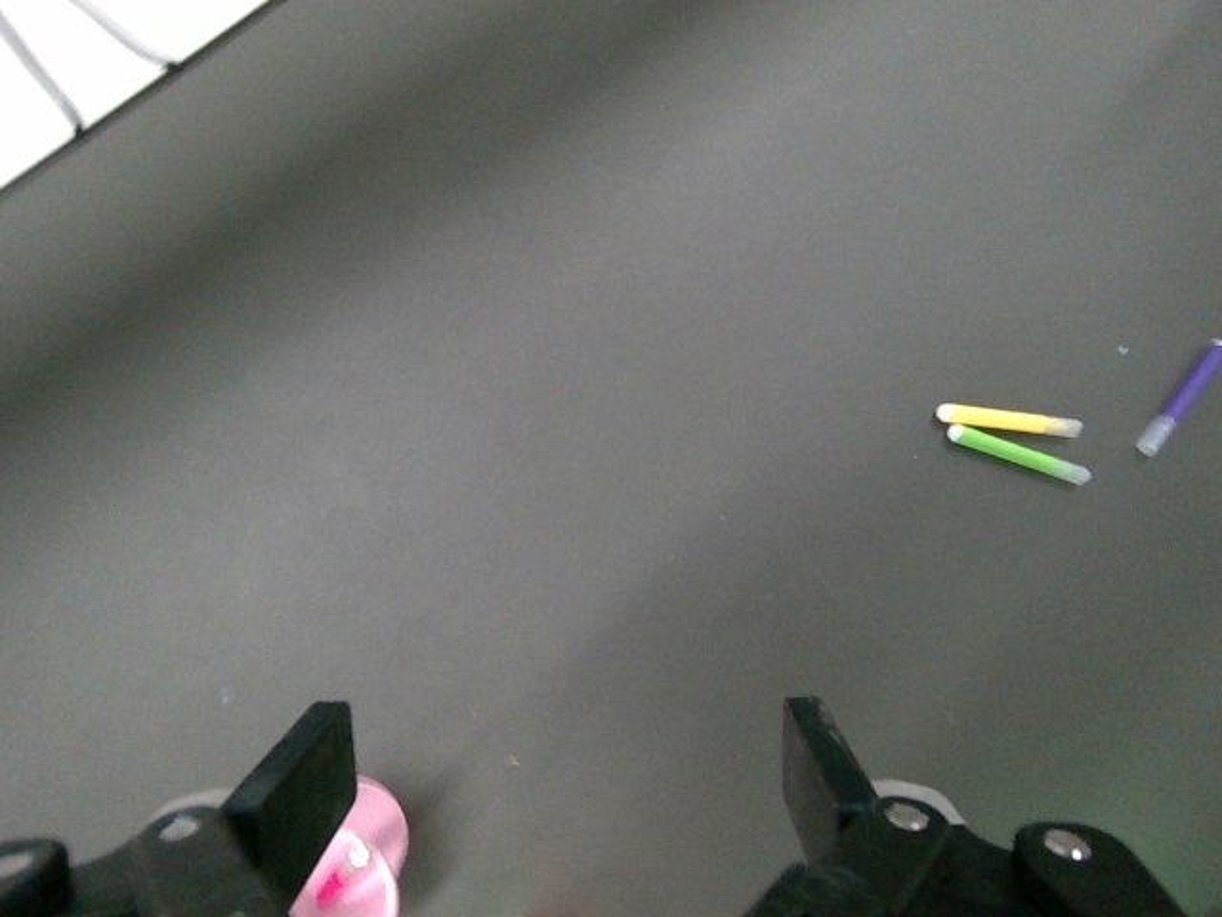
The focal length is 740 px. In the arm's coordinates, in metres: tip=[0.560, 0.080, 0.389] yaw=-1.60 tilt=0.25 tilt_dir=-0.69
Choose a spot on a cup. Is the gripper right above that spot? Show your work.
Cup: pixel (375, 839)
Where the gripper would land: (524, 607)
Offset right in the image ~ -0.093 m
Offset up in the image ~ -0.132 m
Image right, in the arm's axes = (cos(yaw), sin(yaw)) = (cos(-1.60), sin(-1.60)) = (-0.029, -1.000)
Image up, in the arm's axes = (-sin(yaw), cos(yaw)) = (1.000, -0.029)
Move = offset right * image right + offset up * image up = -0.093 * (-0.029, -1.000) + (-0.132) * (1.000, -0.029) = (-0.129, 0.097) m
Target = tip + move = (0.560, 0.080) + (-0.129, 0.097) = (0.431, 0.177) m
Distance to move = sqrt((-0.129)**2 + 0.097**2) = 0.161 m
Lined up (within 0.02 m)? 0.161 >= 0.02, so no
